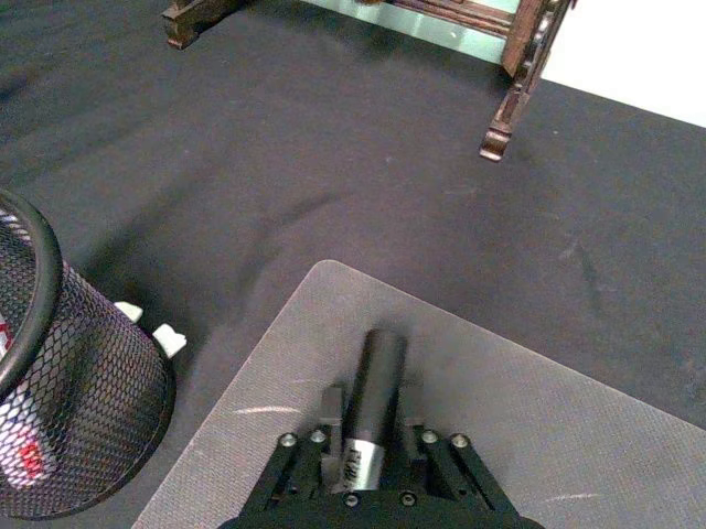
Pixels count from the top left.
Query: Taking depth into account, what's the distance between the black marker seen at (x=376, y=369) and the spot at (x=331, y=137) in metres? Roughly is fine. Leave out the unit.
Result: 0.17
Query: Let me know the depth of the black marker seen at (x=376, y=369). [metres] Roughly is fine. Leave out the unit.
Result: 0.16
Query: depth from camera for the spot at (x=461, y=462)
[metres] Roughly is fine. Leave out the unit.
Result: 0.13
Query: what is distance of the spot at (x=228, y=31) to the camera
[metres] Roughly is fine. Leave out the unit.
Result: 0.34
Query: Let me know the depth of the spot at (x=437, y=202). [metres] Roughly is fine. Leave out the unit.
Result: 0.25
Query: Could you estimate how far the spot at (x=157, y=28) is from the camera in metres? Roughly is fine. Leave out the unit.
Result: 0.34
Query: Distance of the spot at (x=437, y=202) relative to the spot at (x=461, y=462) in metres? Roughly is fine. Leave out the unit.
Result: 0.15
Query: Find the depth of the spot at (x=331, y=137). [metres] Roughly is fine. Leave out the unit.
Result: 0.28
